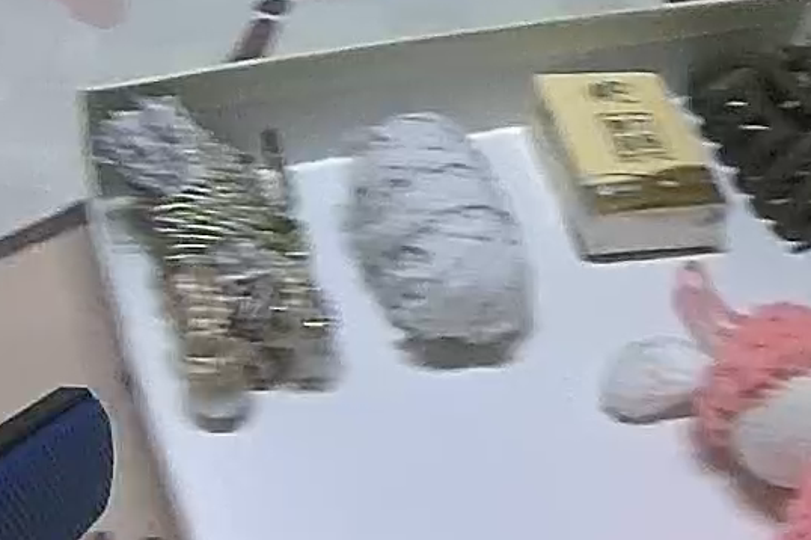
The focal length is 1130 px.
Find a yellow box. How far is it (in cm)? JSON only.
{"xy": [626, 162], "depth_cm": 40.7}
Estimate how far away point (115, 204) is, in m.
0.348
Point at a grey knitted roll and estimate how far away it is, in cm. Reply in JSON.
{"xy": [442, 245], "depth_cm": 34.4}
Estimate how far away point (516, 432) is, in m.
0.345
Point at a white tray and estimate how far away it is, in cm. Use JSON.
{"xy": [201, 486], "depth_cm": 30.7}
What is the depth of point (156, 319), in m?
0.340
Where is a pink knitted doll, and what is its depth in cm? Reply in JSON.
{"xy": [789, 426], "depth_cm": 31.6}
